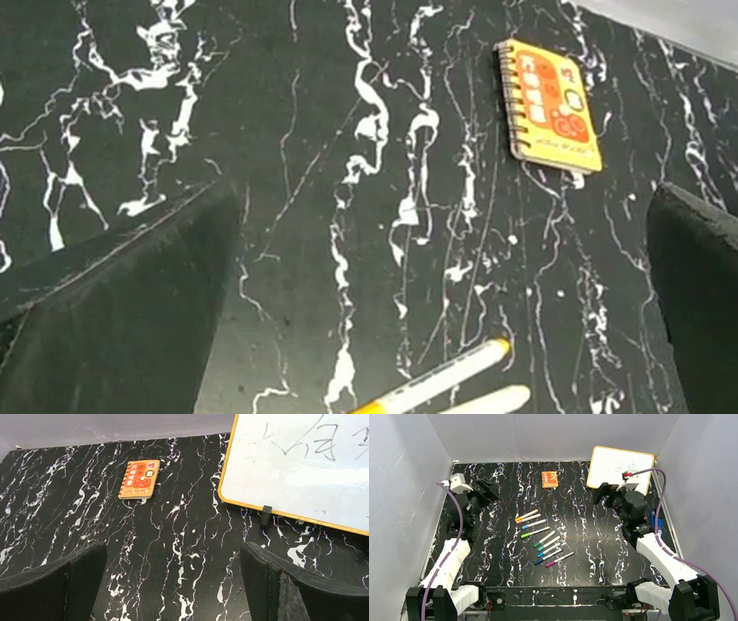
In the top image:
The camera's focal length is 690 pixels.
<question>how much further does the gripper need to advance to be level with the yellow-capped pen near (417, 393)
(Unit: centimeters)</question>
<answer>Estimated 3.9 centimeters.</answer>
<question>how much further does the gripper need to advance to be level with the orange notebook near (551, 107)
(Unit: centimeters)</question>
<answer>Estimated 26.6 centimeters.</answer>
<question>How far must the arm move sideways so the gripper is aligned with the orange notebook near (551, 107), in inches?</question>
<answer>About 3.2 inches to the right.</answer>
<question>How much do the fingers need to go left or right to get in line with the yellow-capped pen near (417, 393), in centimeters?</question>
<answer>Estimate: 1.5 centimeters to the left.</answer>
